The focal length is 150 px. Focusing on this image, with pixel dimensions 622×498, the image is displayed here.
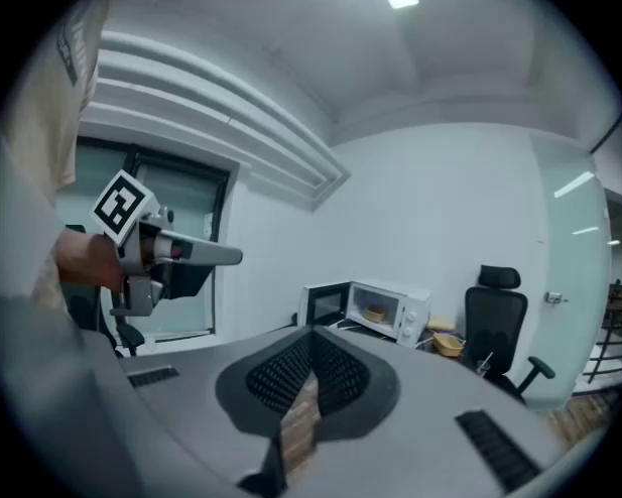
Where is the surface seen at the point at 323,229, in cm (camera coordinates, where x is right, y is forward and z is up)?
(14.5, 181.2, 23.7)

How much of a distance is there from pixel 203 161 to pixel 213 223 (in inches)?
22.53

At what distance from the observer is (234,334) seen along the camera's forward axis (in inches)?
47.41

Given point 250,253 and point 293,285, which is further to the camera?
point 293,285

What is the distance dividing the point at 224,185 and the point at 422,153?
1937 millimetres

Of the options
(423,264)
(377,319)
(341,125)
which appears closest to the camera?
(377,319)

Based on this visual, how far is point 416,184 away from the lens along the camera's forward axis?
115.0 cm

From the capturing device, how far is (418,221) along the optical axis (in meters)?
1.13

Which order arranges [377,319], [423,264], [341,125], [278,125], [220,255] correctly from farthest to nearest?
1. [341,125]
2. [278,125]
3. [423,264]
4. [377,319]
5. [220,255]

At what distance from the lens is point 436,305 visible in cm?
97.3

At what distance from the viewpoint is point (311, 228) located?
1917mm

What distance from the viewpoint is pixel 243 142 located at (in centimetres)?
114.0

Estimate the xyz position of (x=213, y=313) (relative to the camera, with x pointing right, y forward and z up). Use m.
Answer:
(-0.968, 1.295, -0.633)

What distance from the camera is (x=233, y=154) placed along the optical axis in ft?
3.62

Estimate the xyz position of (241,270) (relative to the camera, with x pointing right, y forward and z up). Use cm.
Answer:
(-63.4, 131.2, -19.8)

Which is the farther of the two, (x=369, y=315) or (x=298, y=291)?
(x=298, y=291)

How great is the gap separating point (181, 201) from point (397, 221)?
1956 mm

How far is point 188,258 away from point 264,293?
4.835 feet

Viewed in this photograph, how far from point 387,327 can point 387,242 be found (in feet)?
2.70

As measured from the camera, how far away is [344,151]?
170.9 cm

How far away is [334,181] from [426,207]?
42.65 inches

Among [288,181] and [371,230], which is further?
[288,181]

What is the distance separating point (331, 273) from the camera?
1.67m
